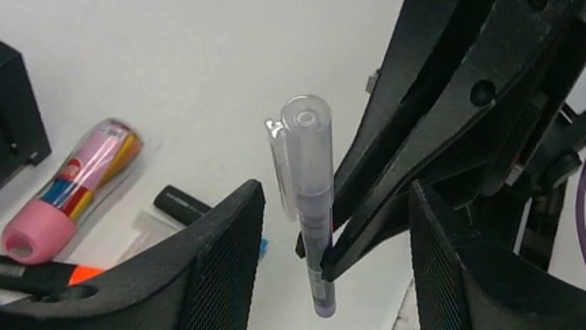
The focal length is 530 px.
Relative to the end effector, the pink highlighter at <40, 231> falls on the left.
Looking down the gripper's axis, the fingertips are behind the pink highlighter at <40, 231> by 126mm.
